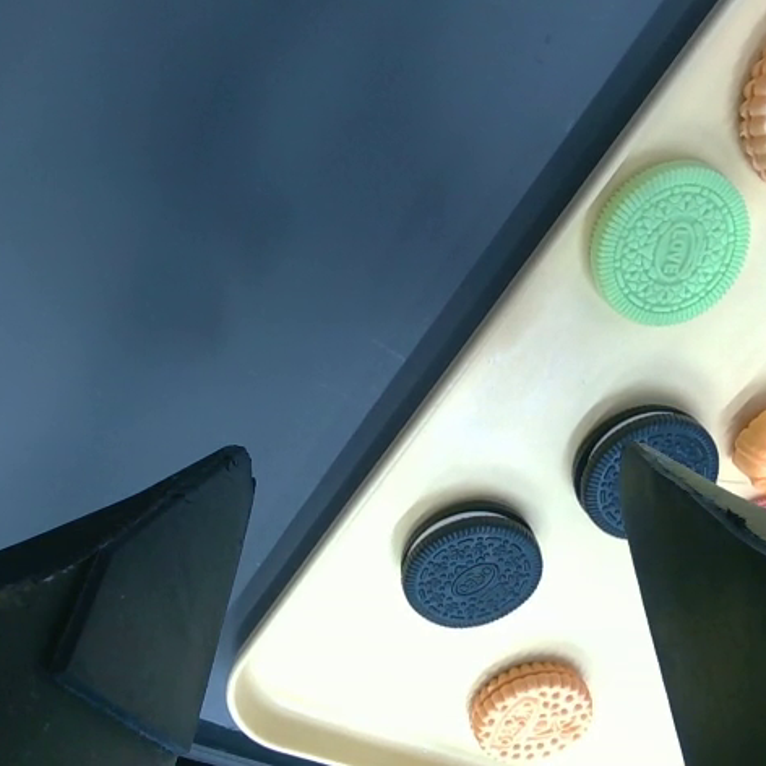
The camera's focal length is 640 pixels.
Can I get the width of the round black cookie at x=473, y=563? It measures about 4.5 cm.
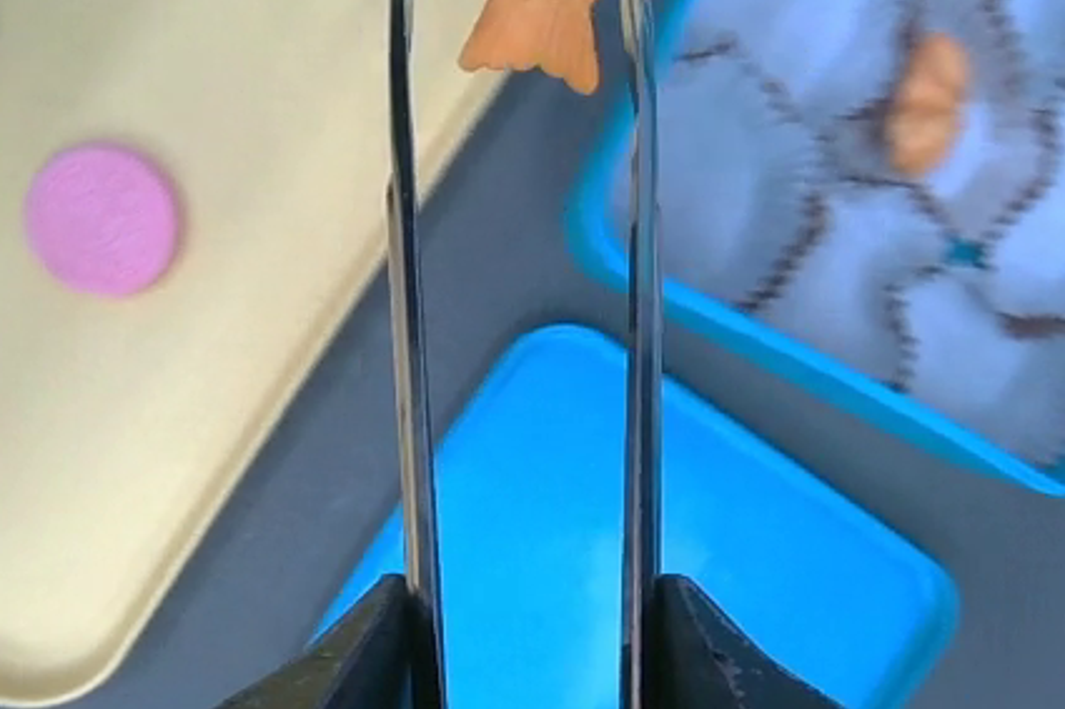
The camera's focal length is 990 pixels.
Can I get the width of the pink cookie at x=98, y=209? It measures about 4.4 cm.
